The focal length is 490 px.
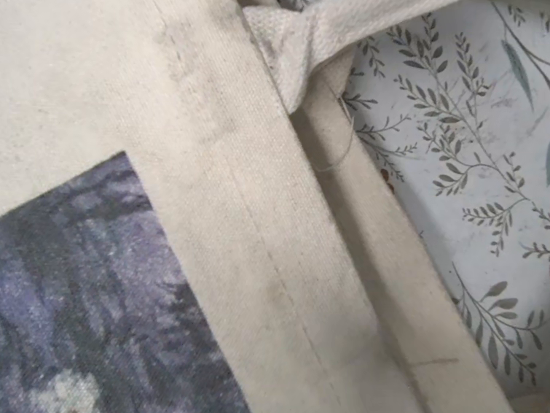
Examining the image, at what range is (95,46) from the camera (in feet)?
0.522

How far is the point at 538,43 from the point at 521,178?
7.8cm

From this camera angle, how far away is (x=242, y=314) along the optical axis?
0.157 m

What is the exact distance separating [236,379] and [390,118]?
5.42 inches

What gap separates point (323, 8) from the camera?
13.7 cm

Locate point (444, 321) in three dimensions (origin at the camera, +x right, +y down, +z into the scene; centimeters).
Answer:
(6.7, 4.1, 18.7)

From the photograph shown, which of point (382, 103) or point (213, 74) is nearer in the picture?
point (213, 74)

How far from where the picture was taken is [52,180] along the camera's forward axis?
0.520ft

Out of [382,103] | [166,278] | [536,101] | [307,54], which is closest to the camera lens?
[307,54]

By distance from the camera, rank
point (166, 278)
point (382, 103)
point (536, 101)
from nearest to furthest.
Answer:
point (166, 278), point (382, 103), point (536, 101)

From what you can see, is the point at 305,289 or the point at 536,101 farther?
the point at 536,101

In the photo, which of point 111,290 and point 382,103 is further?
point 382,103

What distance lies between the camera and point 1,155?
15.8 centimetres

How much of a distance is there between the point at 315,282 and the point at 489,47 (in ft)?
0.593

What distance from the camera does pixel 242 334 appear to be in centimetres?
15.8

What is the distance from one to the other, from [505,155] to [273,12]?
16.4 cm

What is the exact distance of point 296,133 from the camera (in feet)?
0.501

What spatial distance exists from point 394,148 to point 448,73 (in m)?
0.053

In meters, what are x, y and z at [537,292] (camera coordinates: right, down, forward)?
(0.136, 0.041, 0.241)

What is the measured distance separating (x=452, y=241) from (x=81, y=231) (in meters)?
0.165

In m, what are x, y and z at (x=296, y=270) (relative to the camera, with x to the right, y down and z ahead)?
(0.008, 0.018, 0.153)

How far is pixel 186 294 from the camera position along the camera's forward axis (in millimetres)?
158

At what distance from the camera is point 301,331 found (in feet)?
0.510
